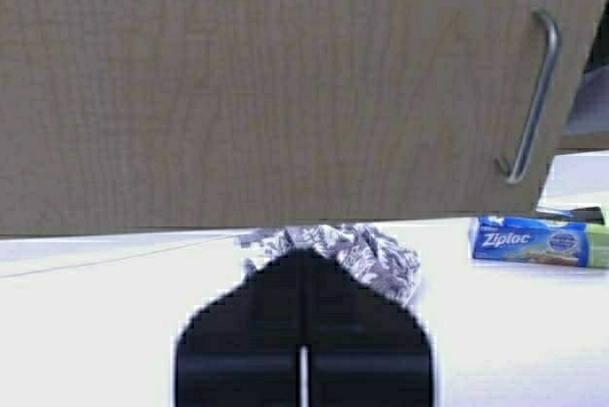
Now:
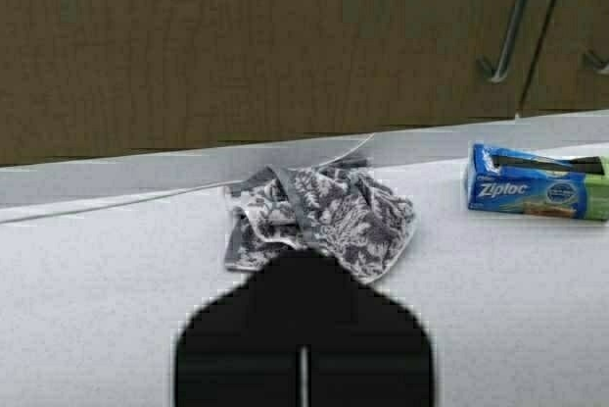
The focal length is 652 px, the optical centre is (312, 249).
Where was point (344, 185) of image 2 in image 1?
[351, 236]
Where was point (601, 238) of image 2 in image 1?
[604, 286]
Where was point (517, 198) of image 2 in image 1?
[520, 247]
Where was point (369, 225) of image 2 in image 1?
[376, 275]
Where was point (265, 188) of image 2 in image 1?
[274, 240]
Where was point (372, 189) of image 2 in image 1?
[378, 240]
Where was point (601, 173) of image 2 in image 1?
[601, 222]
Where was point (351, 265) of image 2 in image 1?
hidden
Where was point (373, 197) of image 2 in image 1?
[379, 248]
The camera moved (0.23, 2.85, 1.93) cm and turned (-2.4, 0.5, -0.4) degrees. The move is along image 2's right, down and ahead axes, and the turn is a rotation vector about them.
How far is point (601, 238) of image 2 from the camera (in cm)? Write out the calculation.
Match in image 1: (604, 286)
Lens distortion: small
Without the rotation = (604, 286) rotated by (2.4, -0.5, 0.4) degrees = (597, 261)
Disparity in y = 261 - 238 = 23 px
Pixels from centre = 261 - 249 = 12 px
Depth = (focal length * move down - pixels from centre * move ahead) / disparity = (652 * 2.85 - 12 * 1.93) / 23 = (1858.2 - 23.16) / 23 = 1835.04 / 23 = 79.8 cm
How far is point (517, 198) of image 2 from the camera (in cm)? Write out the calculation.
Match in image 1: (520, 247)
Lens distortion: small
Without the rotation = (520, 247) rotated by (2.4, -0.5, 0.4) degrees = (514, 221)
Disparity in y = 221 - 198 = 23 px
Pixels from centre = 221 - 249 = -28 px
Depth = (focal length * move down - pixels from centre * move ahead) / disparity = (652 * 2.85 - (-28) * 1.93) / 23 = (1858.2 - (-54.04)) / 23 = 1912.24 / 23 = 83.1 cm
